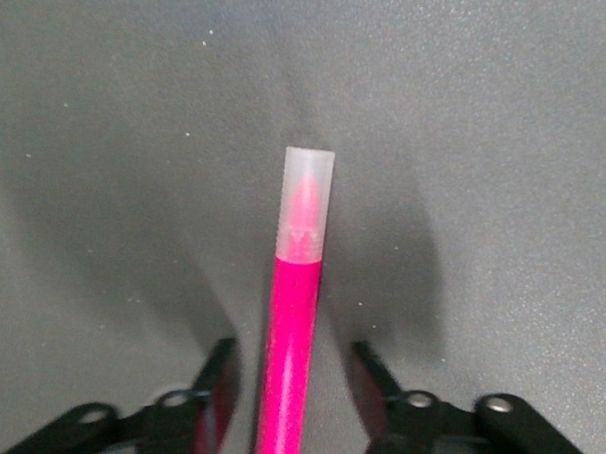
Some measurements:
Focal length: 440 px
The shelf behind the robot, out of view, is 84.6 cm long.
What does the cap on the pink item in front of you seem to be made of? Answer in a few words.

Translucent plastic

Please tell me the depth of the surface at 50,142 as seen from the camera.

It's about 0.160 m away.

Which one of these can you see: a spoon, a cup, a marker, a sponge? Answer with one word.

Marker

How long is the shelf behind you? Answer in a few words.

84.6 cm

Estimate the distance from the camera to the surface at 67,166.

About 0.160 m from the camera.

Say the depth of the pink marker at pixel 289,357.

I'd estimate 0.147 m.

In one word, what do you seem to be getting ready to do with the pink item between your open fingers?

Grasp

